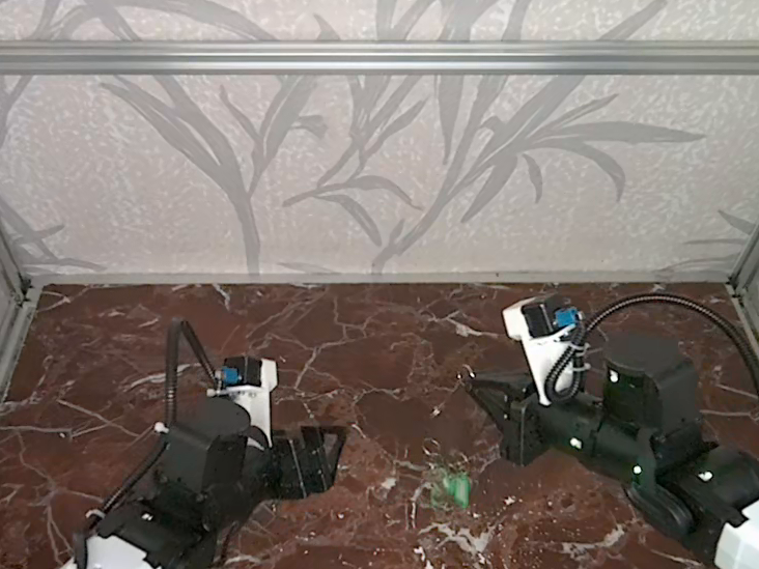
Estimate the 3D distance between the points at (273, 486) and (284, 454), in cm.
3.3
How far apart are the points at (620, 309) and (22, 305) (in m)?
0.973
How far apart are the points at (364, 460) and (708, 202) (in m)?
0.673
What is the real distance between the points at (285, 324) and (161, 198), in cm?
27.0
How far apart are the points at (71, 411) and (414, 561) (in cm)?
52.3
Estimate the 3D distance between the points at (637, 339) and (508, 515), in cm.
42.5
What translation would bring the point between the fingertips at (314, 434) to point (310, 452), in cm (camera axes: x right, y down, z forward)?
0.0, 0.6, -9.6
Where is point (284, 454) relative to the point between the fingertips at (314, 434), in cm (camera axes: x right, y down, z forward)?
-2.4, 0.7, -10.3
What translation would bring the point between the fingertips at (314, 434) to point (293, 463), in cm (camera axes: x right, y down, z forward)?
-1.5, 1.6, -10.6
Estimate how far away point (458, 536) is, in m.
0.959
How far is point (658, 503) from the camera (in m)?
0.571
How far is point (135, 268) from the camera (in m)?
1.272
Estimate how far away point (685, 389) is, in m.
0.576
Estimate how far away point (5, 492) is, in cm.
99.8
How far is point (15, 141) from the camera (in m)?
1.084
